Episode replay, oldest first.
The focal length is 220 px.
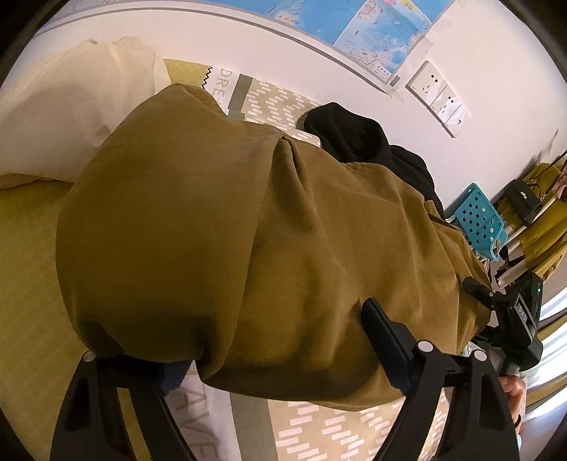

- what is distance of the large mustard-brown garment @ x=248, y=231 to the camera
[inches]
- 3.4 inches
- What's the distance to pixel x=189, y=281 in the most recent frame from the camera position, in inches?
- 2.6 inches
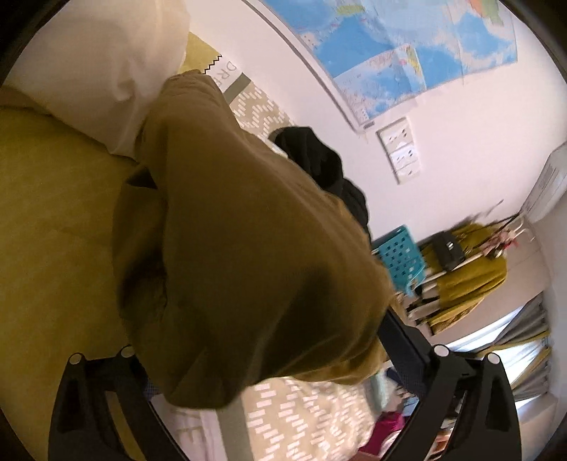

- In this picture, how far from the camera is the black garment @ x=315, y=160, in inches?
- 16.7 inches
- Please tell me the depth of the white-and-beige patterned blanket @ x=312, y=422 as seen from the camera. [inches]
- 6.3 inches
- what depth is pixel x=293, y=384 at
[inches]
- 6.7 inches
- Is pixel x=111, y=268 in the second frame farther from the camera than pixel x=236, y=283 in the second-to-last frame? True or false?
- True
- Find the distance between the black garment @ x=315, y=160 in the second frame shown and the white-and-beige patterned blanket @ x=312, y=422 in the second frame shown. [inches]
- 17.2 inches
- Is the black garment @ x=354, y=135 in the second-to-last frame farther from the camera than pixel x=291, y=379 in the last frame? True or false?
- True
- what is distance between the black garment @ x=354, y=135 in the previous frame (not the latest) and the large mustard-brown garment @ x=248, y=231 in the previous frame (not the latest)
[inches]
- 14.3 inches
